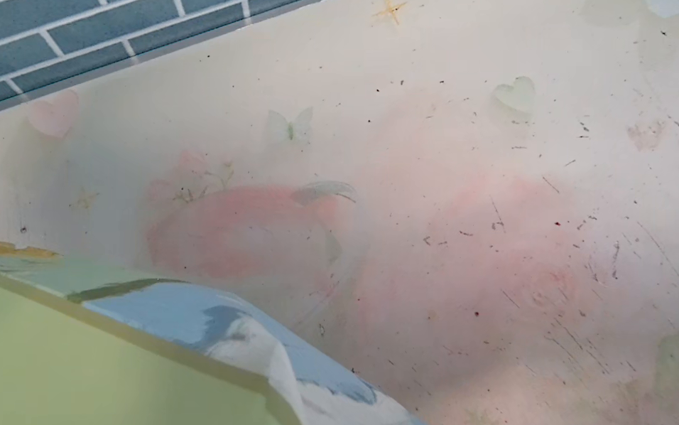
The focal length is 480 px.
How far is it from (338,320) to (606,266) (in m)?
0.207

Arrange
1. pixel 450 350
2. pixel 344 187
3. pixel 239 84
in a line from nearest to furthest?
pixel 450 350
pixel 344 187
pixel 239 84

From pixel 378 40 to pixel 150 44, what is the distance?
230 millimetres

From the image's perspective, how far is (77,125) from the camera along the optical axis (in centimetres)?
42.3

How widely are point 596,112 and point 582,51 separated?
0.057 m

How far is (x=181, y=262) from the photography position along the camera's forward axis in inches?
15.27

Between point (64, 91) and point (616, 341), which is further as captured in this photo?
point (64, 91)

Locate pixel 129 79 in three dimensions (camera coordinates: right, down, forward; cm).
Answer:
(-20.8, -12.0, 44.0)

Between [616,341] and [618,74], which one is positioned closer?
[616,341]

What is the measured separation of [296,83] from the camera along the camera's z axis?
1.461ft

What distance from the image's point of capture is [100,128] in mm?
424

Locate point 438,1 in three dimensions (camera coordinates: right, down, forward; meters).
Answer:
(0.087, -0.184, 0.478)

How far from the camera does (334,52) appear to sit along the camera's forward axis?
17.99 inches

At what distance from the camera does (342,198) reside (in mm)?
412

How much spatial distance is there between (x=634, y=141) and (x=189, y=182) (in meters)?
0.371

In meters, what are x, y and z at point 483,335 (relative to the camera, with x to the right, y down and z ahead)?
(0.103, 0.088, 0.383)

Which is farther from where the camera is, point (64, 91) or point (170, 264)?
point (64, 91)

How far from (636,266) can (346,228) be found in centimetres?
21.7

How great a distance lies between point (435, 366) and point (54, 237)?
334 millimetres

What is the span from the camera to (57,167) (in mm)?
409

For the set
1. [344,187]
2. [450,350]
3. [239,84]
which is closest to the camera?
[450,350]

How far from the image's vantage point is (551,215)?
0.415 metres

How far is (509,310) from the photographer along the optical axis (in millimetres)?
390
